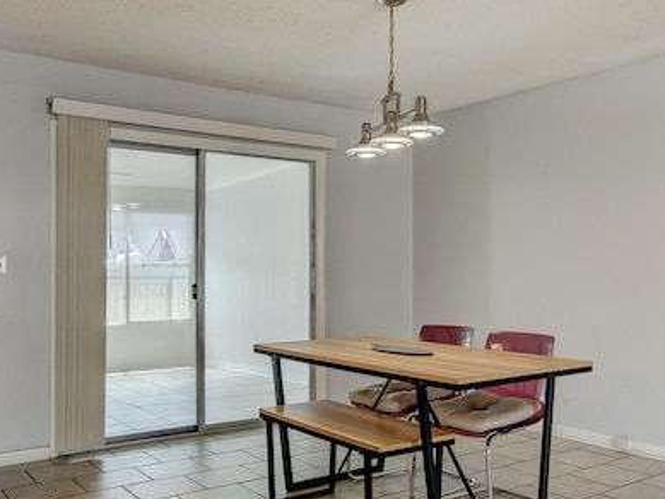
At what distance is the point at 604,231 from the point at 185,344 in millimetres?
3034

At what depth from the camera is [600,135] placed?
14.5ft

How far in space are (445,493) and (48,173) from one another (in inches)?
123

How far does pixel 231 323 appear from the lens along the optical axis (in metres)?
5.20

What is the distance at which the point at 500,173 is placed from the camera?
5200mm

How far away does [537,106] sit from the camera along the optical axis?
490cm

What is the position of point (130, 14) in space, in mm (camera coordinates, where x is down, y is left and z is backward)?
(-1242, 1052, -3752)

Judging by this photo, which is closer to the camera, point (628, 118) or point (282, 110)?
point (628, 118)

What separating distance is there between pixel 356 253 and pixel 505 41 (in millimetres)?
2370

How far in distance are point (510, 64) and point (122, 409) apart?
348 centimetres

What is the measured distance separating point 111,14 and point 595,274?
3321 mm

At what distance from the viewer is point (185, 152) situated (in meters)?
5.03

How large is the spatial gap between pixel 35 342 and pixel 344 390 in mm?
2396

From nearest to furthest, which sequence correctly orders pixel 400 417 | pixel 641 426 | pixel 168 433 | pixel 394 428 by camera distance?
pixel 394 428 → pixel 400 417 → pixel 641 426 → pixel 168 433

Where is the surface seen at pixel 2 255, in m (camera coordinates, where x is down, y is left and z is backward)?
(0.04, 1.98, -4.40)

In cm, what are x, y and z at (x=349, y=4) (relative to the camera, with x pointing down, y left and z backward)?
(-125, -9, -348)

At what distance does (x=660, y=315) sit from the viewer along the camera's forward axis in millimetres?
4015

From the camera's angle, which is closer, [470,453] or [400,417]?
[400,417]

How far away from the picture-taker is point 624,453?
4.13 m

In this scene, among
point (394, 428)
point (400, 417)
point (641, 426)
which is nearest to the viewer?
point (394, 428)

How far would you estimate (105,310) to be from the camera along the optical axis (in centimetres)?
465

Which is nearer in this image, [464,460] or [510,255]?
[464,460]

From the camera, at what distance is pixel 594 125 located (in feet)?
14.7
